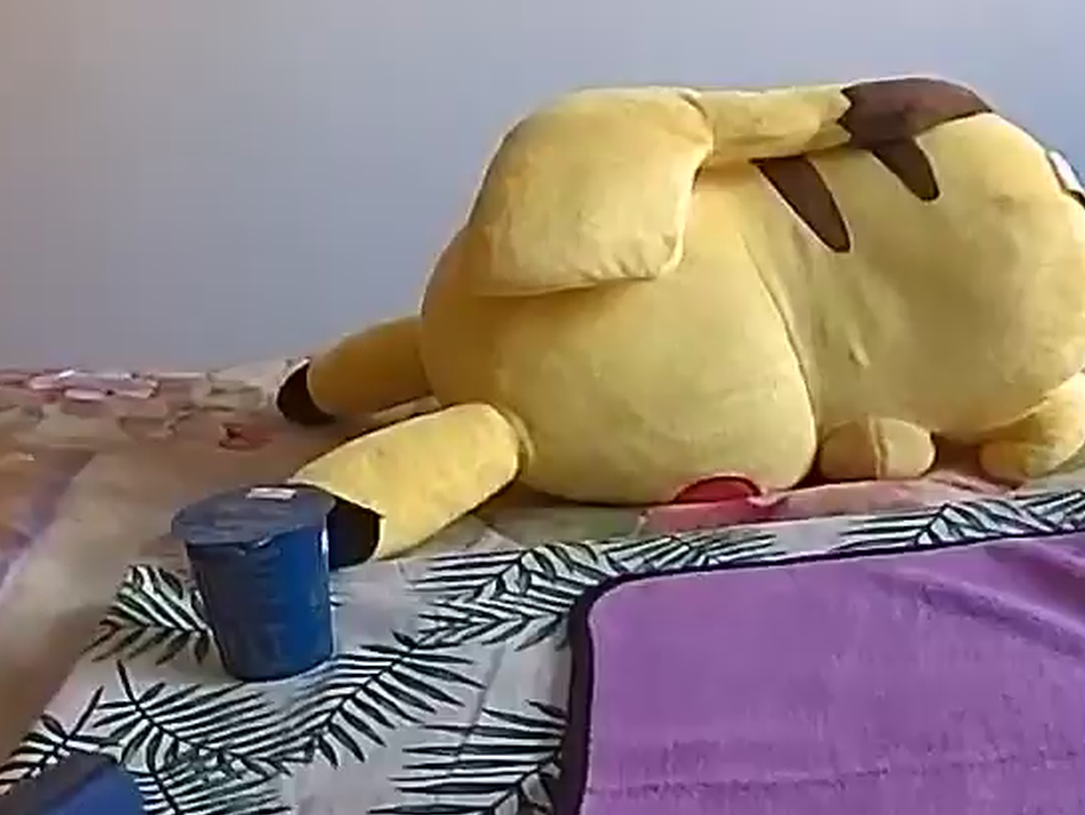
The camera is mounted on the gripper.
**Question:** The blue cup or the yellow plush toy: which is more compact in the real world?
**Answer:** The blue cup.

**Question:** Horizontally in the photo, is the path from the blue cup to the purple towel at pixel <938, 698> to the right or to the left?
**Answer:** Right.

**Question:** Can you tell me if the yellow plush toy is right or left of the purple towel at pixel <938, 698> in this shot?
**Answer:** Left.

**Question:** Toward the purple towel at pixel <938, 698>, does the yellow plush toy need to move up or down in the image?
**Answer:** Down.

**Question:** To get the yellow plush toy over to the purple towel at pixel <938, 698>, would it have to move closer to the camera or farther from the camera?
**Answer:** Closer.

**Question:** To get the blue cup to the yellow plush toy, which way does it have to go in the frame: down or up?
**Answer:** Up.

